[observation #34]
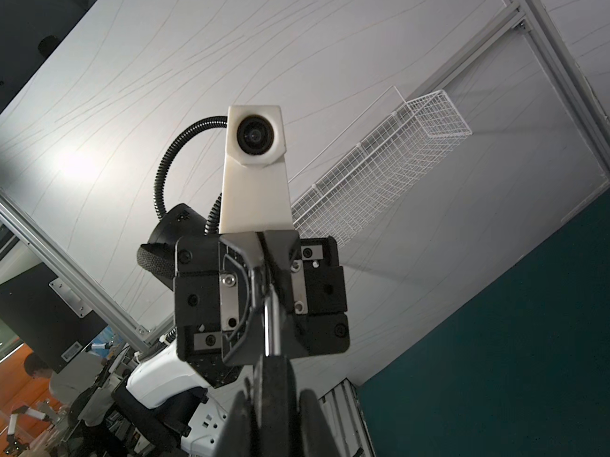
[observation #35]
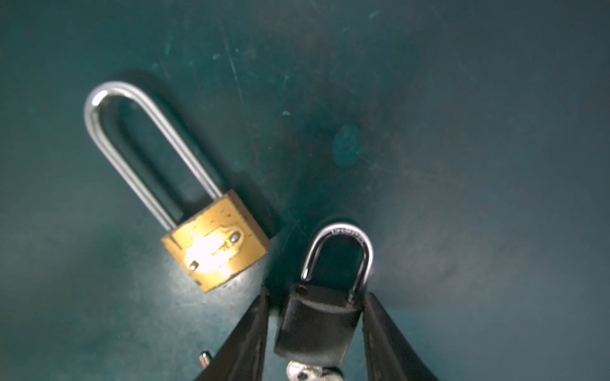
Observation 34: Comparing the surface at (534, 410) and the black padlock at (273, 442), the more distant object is the surface at (534, 410).
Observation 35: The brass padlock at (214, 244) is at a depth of 78 millimeters.
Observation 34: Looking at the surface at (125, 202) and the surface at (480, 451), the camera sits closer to the surface at (480, 451).
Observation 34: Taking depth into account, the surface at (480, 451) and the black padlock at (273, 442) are 558 millimeters apart.
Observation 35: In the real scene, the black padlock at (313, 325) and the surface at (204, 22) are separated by 112 millimeters, point to point.
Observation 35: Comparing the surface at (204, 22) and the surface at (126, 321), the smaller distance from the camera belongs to the surface at (204, 22).
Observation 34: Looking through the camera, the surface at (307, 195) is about 675 millimeters away.
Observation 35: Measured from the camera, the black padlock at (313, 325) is 88 millimeters away.
